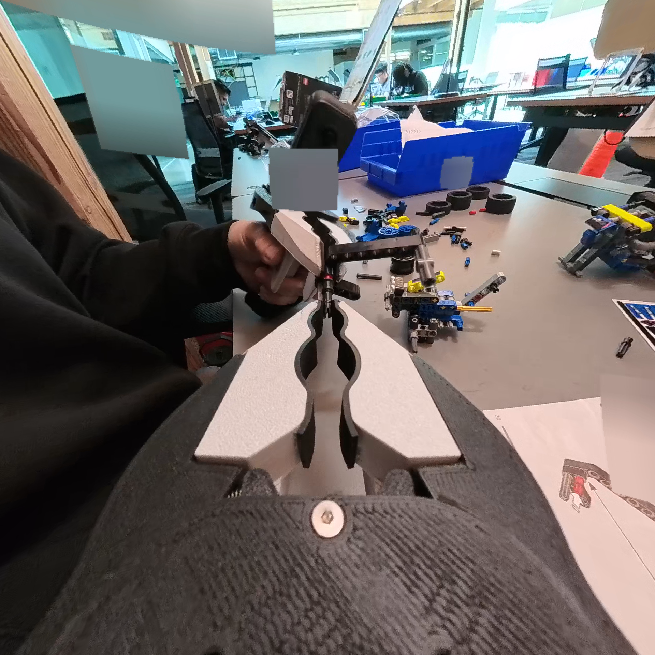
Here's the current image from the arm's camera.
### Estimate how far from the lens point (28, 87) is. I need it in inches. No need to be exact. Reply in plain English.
I'd estimate 21 inches.

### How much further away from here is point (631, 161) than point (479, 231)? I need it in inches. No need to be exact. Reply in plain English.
Roughly 52 inches.

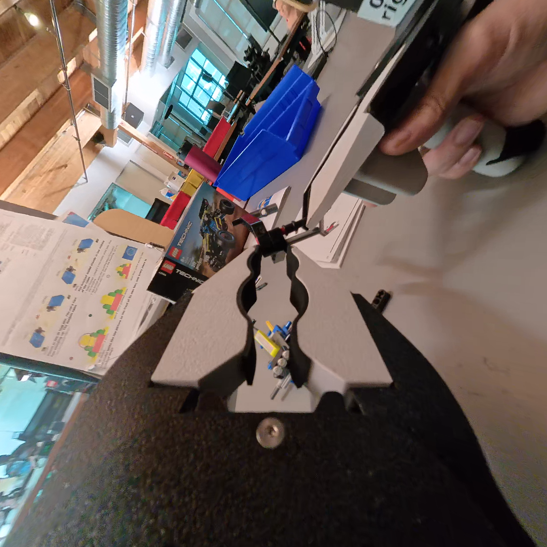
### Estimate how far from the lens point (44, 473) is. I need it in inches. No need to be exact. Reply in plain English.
I'd estimate 50 inches.

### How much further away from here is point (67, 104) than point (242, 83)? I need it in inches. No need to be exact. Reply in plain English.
Roughly 43 inches.

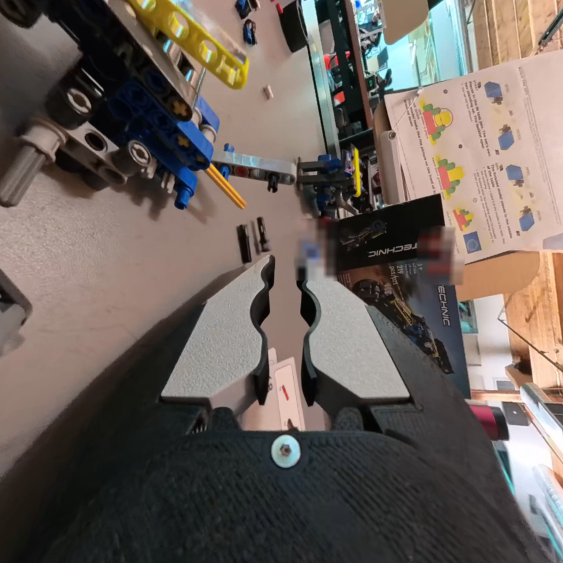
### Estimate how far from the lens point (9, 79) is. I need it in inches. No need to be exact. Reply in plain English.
I'd estimate 3 inches.

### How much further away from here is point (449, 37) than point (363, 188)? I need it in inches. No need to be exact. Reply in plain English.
Roughly 180 inches.

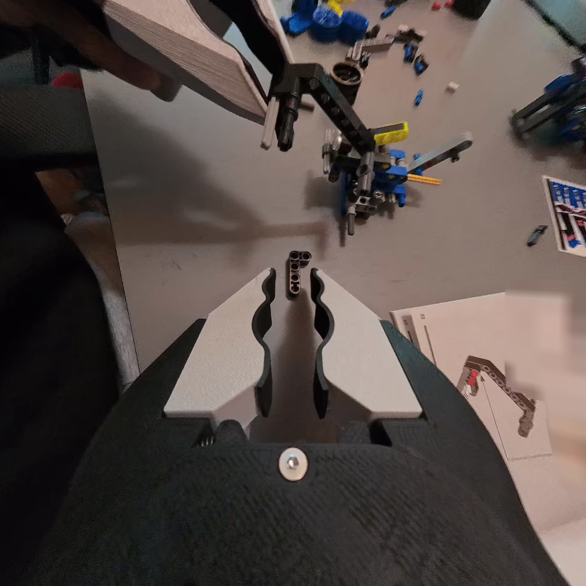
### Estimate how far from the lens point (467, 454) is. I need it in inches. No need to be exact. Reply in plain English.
I'd estimate 2 inches.

